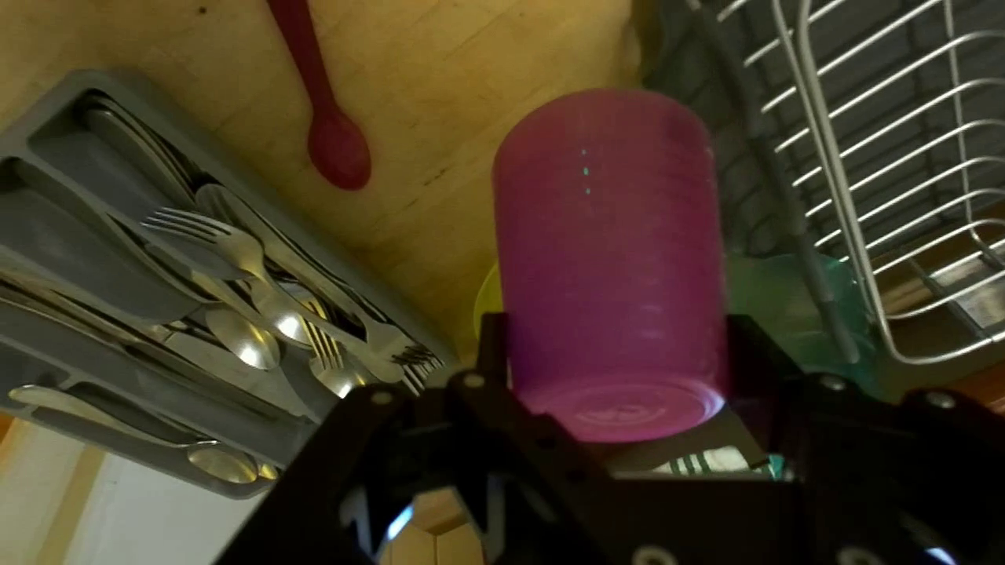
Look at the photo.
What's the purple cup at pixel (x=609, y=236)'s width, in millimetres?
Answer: 61 millimetres
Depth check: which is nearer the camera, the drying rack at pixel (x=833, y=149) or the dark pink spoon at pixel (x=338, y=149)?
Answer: the drying rack
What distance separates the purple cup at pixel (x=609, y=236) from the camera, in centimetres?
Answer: 14.2 centimetres
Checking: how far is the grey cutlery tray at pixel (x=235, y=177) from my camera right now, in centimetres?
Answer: 29.1 centimetres
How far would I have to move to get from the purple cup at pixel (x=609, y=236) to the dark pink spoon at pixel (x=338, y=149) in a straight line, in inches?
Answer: 9.1 inches
